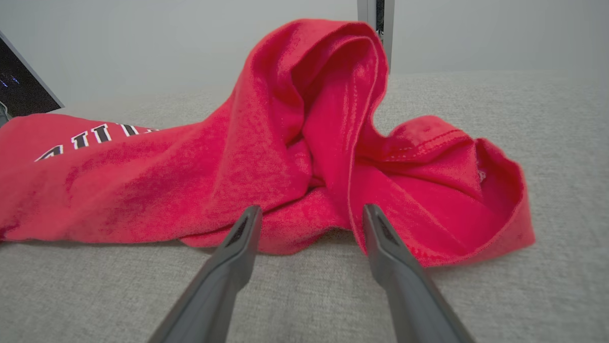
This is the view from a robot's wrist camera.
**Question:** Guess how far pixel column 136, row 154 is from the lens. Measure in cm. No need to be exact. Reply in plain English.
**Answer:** Roughly 15 centimeters.

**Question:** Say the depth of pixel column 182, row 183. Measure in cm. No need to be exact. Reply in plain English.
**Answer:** Estimated at 13 centimeters.

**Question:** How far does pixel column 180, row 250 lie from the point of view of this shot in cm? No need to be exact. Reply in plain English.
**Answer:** About 13 centimeters.

